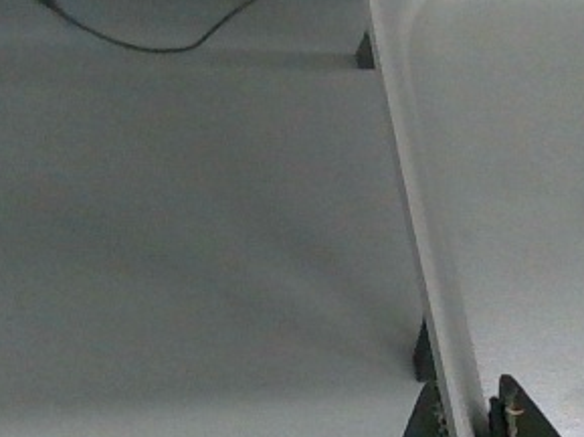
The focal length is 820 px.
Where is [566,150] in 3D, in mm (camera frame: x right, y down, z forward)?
(43, -11, 124)

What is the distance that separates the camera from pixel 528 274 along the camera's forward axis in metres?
0.110

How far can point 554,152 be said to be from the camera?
12.4 centimetres

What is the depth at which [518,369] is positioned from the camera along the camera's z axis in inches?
3.97

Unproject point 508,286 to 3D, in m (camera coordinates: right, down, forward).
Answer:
(0.030, 0.009, 0.109)

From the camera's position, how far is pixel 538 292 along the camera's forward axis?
0.108 m

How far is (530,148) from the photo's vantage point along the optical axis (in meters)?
0.124

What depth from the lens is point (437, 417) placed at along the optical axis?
84mm

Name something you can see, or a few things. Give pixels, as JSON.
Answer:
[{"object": "dark cord", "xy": [172, 49]}]

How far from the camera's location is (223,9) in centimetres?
140.2

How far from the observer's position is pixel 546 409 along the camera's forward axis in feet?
0.320
